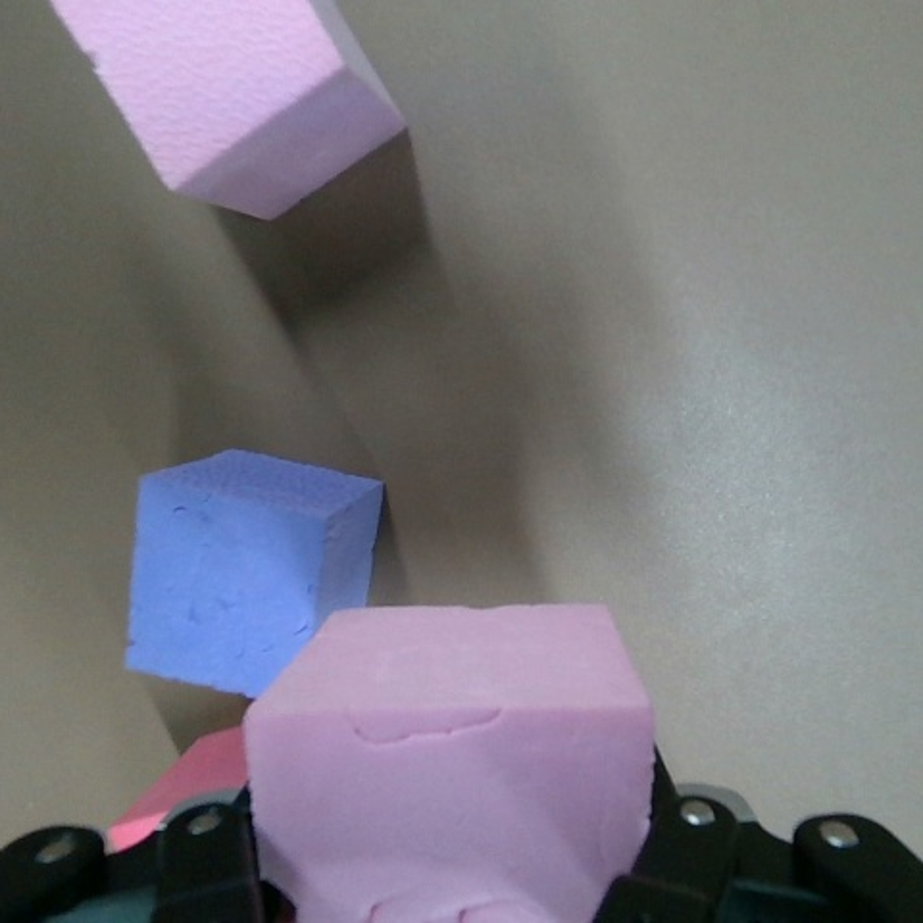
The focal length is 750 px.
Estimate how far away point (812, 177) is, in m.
0.238
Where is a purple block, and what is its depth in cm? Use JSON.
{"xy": [247, 568], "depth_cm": 21.5}
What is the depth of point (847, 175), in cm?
23.6
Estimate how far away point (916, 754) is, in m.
0.265
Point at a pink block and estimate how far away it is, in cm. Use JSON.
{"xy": [449, 770], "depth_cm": 10.7}
